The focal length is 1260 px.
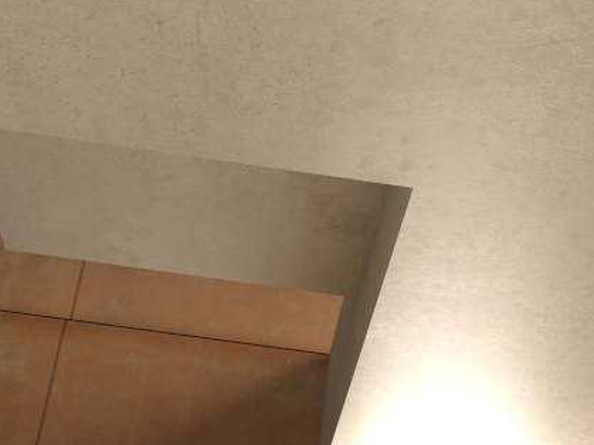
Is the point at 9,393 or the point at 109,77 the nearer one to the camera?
the point at 109,77

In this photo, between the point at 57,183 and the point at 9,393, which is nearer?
the point at 57,183

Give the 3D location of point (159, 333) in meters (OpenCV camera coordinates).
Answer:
(-0.52, 0.42, 4.85)

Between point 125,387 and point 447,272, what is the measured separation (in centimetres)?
234

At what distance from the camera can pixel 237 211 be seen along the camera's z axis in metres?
3.21

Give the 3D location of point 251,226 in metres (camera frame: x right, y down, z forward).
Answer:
(-0.12, 0.01, 3.27)

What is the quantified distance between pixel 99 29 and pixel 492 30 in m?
0.62

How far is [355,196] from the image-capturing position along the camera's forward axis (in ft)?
10.0

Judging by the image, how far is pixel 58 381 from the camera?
4.74 m

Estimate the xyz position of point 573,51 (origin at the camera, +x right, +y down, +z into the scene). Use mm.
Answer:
(424, -262, 1900)

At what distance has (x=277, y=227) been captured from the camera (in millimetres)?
3262

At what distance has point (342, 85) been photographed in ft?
6.79

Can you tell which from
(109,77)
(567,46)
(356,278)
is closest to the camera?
(567,46)

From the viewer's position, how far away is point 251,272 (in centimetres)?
354

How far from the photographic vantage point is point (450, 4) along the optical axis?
1.84m

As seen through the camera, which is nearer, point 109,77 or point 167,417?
point 109,77

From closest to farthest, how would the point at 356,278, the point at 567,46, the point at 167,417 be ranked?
the point at 567,46 < the point at 356,278 < the point at 167,417

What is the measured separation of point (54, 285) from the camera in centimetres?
501

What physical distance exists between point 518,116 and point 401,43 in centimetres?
27

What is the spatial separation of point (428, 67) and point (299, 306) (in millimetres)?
3116

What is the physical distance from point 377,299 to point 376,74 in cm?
92

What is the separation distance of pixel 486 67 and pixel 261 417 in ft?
9.71

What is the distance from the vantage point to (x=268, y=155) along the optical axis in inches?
90.9
